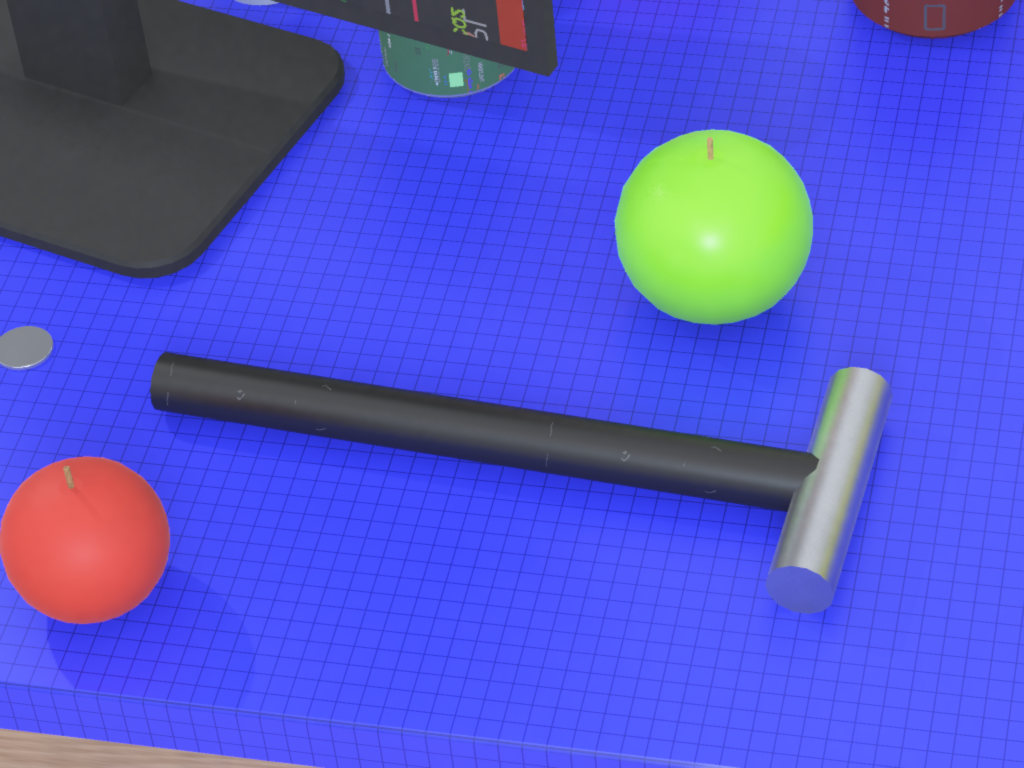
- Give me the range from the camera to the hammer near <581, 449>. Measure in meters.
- 1.25 meters
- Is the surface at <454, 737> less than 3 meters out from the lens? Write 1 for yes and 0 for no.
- 1
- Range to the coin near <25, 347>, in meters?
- 1.34 meters
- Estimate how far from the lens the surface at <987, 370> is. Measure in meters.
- 1.29 meters
